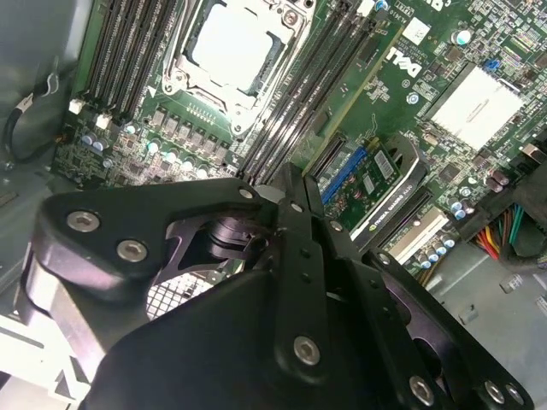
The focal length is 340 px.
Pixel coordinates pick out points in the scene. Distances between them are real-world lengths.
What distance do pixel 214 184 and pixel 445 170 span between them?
0.675 ft

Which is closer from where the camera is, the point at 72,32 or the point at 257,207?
the point at 257,207

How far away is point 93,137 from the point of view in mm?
259

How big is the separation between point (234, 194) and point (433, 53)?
0.588 feet

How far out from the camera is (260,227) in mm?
123

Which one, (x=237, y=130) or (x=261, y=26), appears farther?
(x=237, y=130)

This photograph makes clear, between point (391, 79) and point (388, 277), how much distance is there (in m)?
0.160

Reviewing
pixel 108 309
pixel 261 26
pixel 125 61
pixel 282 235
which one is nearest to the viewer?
pixel 108 309

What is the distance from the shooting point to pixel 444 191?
0.869 feet

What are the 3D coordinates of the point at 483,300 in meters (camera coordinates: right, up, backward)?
(0.154, -0.071, -0.244)

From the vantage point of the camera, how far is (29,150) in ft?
0.763

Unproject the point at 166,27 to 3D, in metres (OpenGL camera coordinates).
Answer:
(-0.069, 0.114, -0.220)

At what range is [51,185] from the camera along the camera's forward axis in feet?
0.790

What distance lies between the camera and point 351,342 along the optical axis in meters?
0.081

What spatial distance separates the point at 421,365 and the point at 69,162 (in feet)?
0.962

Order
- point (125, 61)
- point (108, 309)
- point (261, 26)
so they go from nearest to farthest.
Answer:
1. point (108, 309)
2. point (261, 26)
3. point (125, 61)

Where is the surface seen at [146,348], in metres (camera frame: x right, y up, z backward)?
(-0.022, -0.026, -0.059)

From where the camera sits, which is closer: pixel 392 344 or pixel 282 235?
pixel 392 344

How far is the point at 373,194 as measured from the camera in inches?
7.99

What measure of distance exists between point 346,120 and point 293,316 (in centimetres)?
19.7

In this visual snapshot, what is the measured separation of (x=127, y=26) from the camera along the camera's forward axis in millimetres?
219

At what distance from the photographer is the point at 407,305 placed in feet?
0.359
